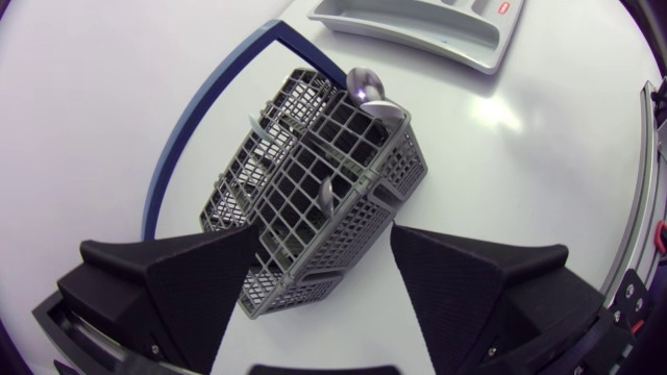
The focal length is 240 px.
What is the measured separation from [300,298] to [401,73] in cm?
31.9

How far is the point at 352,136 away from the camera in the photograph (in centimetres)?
17.7

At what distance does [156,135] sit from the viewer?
22.10 inches

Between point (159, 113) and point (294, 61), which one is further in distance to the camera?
point (159, 113)

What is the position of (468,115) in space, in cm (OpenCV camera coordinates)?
(17.4, -6.6, 24.1)

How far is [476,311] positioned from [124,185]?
0.83 metres

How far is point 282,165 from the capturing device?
0.656ft

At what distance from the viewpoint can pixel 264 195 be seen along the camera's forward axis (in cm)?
20.2

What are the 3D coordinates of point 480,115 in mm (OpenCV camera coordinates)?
(188, -66, 232)

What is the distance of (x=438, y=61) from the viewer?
0.925 ft

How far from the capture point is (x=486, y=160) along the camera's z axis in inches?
8.51

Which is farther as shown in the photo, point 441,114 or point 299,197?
point 441,114

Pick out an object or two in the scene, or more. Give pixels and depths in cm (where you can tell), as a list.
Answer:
- grey wire cutlery basket (312,198)
- blue handle (196,111): 12.4 cm
- spoon (364,89): 15.3 cm

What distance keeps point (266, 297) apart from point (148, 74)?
2.035 feet

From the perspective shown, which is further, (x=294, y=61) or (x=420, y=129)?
(x=294, y=61)

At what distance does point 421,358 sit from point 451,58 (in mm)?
377

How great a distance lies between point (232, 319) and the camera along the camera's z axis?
0.33 m

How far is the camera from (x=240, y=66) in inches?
4.96
